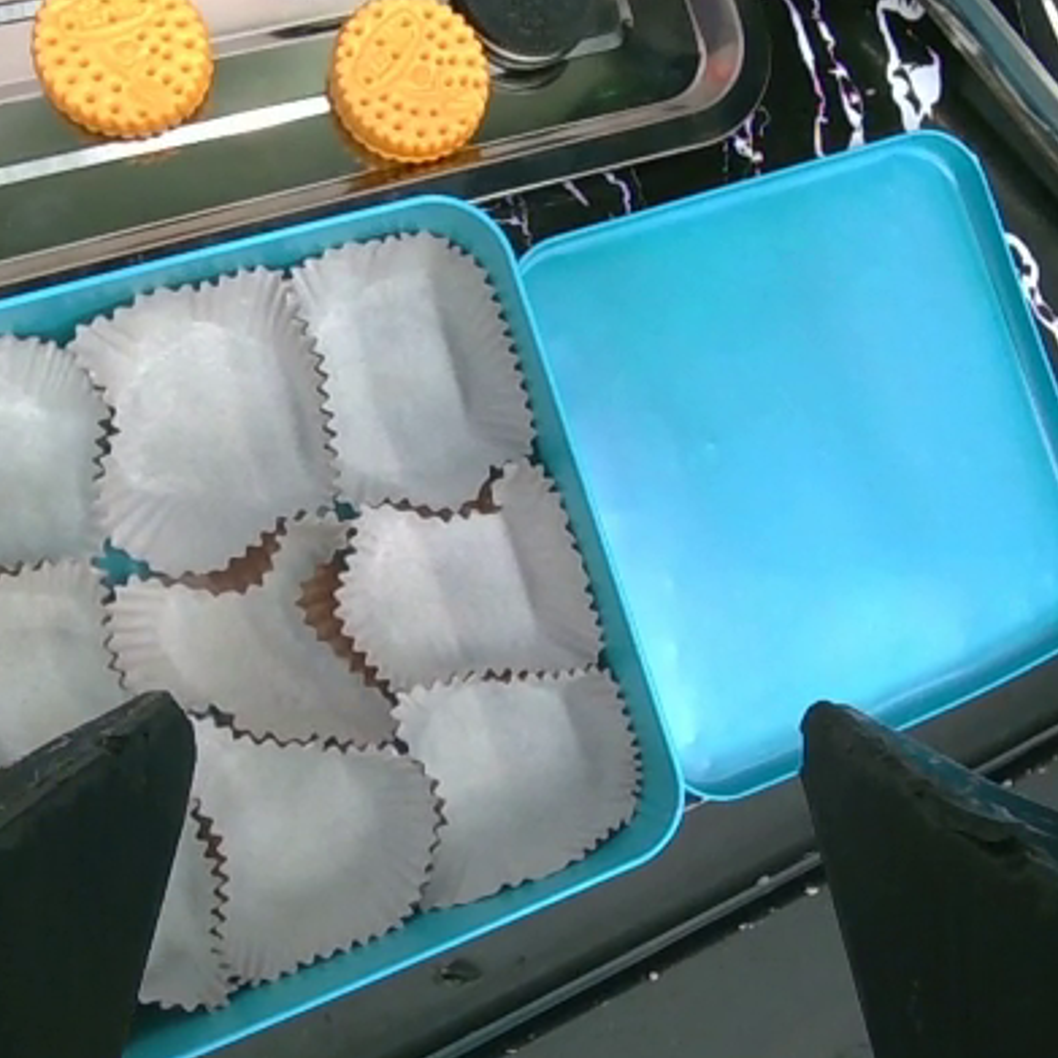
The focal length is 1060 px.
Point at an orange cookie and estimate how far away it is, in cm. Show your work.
Pixel: (117, 39)
Opposite edges: (39, 77), (203, 23)
Size in pixels = √((203 - 39)² + (77 - 23)²) = 173 px
Real size ≈ 4.8 cm
Distance from the camera = focal length · real size / size in pixels = 1060 · 4.8 / 173 = 29.4 cm
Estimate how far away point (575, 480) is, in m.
0.28
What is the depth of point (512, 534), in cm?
30.2
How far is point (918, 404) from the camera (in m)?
0.37
